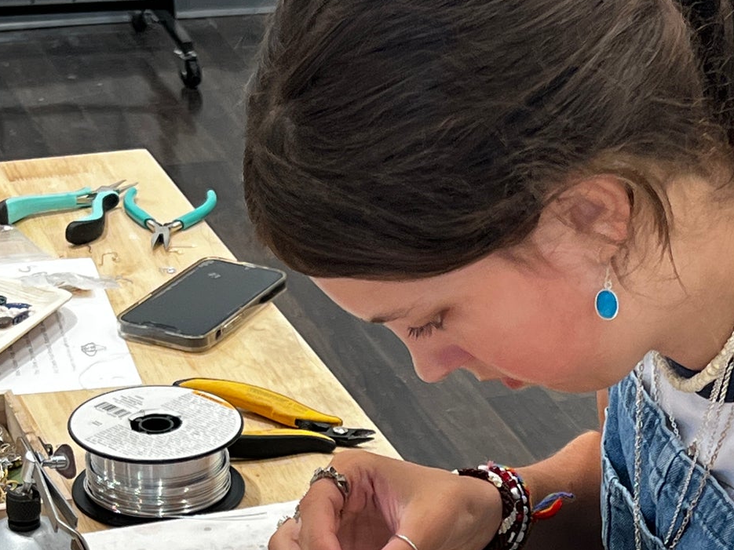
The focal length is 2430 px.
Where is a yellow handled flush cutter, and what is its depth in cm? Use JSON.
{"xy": [279, 413], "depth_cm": 156.8}
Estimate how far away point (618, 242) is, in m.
1.225
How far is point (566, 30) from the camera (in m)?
1.160
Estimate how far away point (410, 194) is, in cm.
116.2
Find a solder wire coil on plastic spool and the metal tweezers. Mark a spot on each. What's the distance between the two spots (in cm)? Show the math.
Solder wire coil on plastic spool: pixel (155, 451), depth ≈ 144.6 cm
Metal tweezers: pixel (71, 529), depth ≈ 134.0 cm
Difference in the image plane ≈ 5.7 cm
Depth difference = 144.6 − 134.0 = 10.6 cm
Distance = √(difference in the image plane² + depth difference²) = √(5.7² + 10.6²) = 12.0 cm
